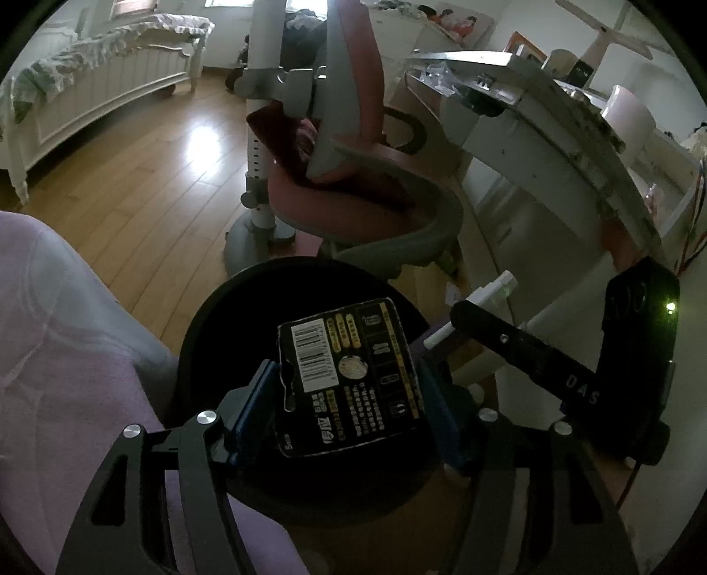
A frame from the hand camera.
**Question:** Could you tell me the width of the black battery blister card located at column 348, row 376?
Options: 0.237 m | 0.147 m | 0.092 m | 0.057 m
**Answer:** 0.057 m

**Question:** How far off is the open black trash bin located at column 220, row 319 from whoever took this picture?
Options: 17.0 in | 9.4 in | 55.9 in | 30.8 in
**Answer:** 9.4 in

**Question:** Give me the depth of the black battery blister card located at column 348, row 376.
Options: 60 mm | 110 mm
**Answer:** 110 mm

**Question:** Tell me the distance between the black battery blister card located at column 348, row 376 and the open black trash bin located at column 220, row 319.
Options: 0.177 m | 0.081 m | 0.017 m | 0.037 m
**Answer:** 0.177 m

